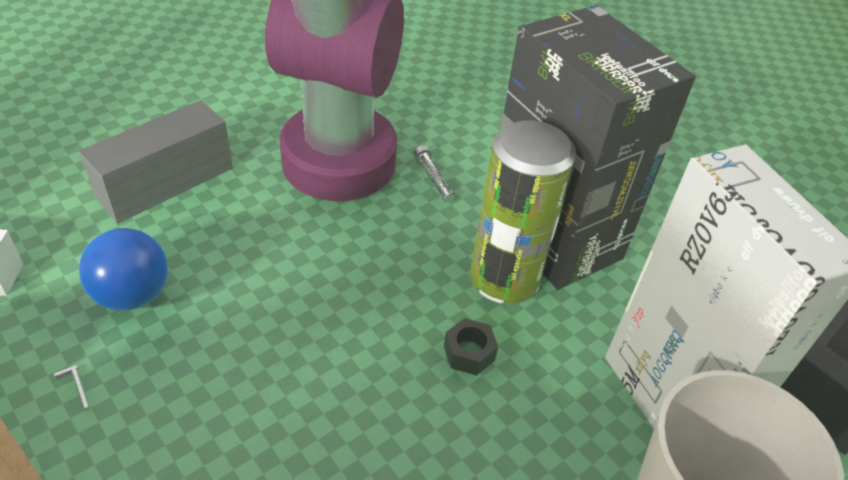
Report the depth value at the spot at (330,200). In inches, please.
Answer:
23.7
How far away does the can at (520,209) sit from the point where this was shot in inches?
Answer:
18.6
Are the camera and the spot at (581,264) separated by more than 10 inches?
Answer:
Yes
